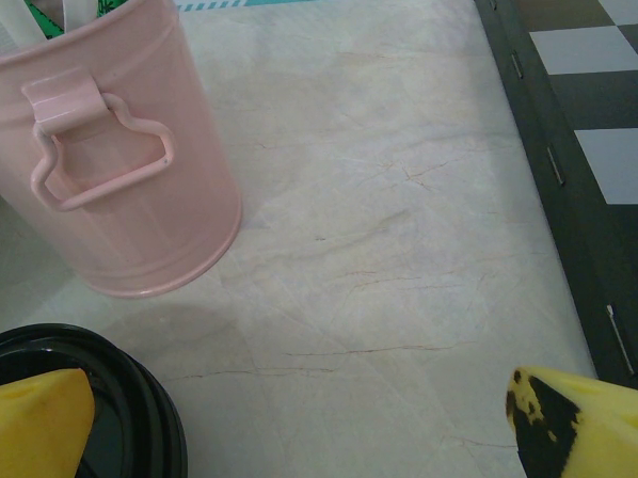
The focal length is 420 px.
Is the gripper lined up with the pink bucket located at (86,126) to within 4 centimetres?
no

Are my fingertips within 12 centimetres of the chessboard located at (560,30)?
no

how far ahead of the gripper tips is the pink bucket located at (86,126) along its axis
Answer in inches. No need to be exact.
approximately 2 inches

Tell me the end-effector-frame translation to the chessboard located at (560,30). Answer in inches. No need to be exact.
right: 5 inches, up: 3 inches, forward: 7 inches

